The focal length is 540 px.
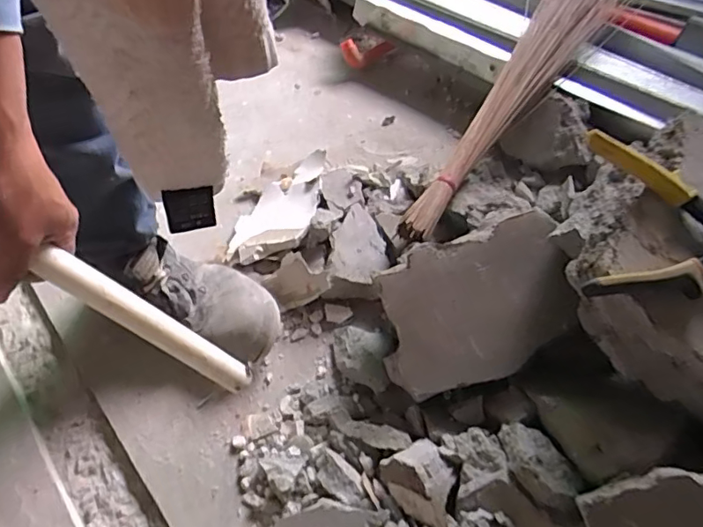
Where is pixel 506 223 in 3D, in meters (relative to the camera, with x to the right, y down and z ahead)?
(0.175, -0.048, 0.638)

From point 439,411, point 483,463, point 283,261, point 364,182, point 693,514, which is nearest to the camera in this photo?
point 693,514

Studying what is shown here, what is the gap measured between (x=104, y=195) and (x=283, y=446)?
34.6 cm

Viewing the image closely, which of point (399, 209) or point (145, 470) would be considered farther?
point (399, 209)

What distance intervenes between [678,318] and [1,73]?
55.7cm

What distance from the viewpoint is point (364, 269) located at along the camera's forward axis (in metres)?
0.737

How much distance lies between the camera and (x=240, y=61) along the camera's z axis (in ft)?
0.661

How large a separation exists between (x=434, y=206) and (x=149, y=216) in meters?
0.381

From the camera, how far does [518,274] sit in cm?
61.9

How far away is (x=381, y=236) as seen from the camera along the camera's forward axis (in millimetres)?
789

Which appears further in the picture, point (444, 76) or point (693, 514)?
point (444, 76)

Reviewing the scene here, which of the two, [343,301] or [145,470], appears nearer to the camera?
[145,470]

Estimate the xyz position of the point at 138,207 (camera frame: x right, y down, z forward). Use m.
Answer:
(-0.252, -0.066, 0.609)

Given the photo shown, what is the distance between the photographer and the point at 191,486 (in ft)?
1.981

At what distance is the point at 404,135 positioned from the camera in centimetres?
97.9

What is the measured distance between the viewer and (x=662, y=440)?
53.6cm

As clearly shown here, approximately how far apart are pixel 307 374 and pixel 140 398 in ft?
0.701

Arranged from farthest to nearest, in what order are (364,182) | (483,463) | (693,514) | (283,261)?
(364,182) > (283,261) > (483,463) > (693,514)

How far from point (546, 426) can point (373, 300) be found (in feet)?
0.841

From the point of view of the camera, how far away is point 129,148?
0.771ft

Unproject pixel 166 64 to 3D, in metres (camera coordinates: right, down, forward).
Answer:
(-0.065, -0.070, 0.178)

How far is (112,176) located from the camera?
54.9 centimetres

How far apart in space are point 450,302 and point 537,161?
15.44 inches
